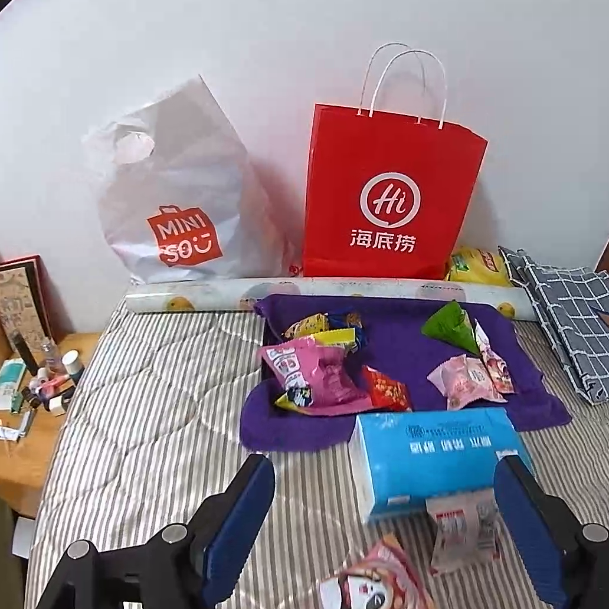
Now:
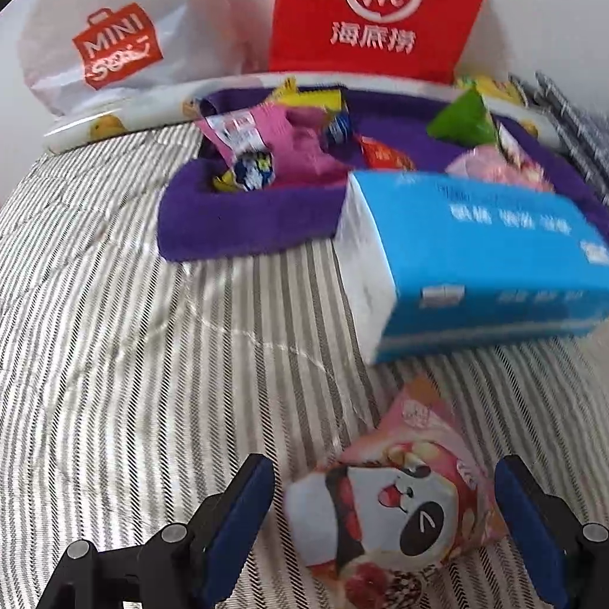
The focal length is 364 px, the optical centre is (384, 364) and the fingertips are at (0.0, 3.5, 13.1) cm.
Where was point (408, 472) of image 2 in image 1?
[372, 580]
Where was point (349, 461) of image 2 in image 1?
[349, 573]
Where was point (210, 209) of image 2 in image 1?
[276, 428]
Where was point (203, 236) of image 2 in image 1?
[270, 441]
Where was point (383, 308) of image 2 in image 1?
[370, 502]
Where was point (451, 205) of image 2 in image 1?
[411, 443]
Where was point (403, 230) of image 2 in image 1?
[381, 462]
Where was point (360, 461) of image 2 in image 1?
[354, 573]
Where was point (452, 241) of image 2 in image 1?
[408, 466]
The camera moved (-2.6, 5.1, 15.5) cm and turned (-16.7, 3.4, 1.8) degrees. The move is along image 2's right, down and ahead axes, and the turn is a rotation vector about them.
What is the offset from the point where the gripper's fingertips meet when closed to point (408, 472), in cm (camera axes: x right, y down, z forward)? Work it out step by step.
Match in image 1: (372, 580)
Lens distortion: noticeable, but triangulation still works here
Corrected for the turn = (372, 580) rotated by (16.7, -3.4, -1.8) degrees = (357, 456)
Disparity in x = 357 - 408 = -51 px
Pixels from centre = 357 - 384 = -27 px
Depth = (focal length * move right - pixels from centre * move ahead) / disparity = (364 * (-2.6) - (-27) * 15.5) / (-51) = (-946.4 - (-418.5)) / (-51) = -527.9 / (-51) = 10.4 cm
Right of the camera = (x - centre x) * depth / focal length = (408 - 384) * 10.4 / 364 = 0.7 cm
Down from the camera = (y - centre y) * depth / focal length = (472 - 364) * 10.4 / 364 = 3.1 cm
From the fingertips = (right, down, depth) - fingertips = (0.7, 3.1, 10.4) - (0.0, 3.5, 13.1) = (0.7, -0.4, -2.7) cm
Between the fingers? maybe
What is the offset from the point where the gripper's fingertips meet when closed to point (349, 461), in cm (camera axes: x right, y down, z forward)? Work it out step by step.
Match in image 1: (349, 573)
Lens distortion: too large to triangulate
Depth ≈ 11.3 cm
Right of the camera = (x - centre x) * depth / focal length = (349 - 384) * 11.3 / 364 = -1.1 cm
Down from the camera = (y - centre y) * depth / focal length = (461 - 364) * 11.3 / 364 = 3.0 cm
From the fingertips = (right, down, depth) - fingertips = (-1.1, 3.0, 11.3) - (0.0, 3.5, 13.1) = (-1.1, -0.5, -1.8) cm
Between the fingers? yes
